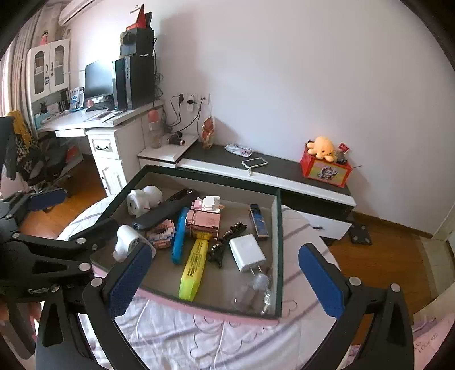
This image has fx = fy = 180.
Operator: What depth does the camera see the white plug adapter at? Tell me briefly.
Robot: I'd say 20.6 cm.
Operator: Width across the white charger, please. Tell me briefly.
Robot: About 4.2 cm across.
Operator: What's the camera depth reading for the yellow highlighter? Tell me briefly.
Robot: Approximately 23.3 cm.
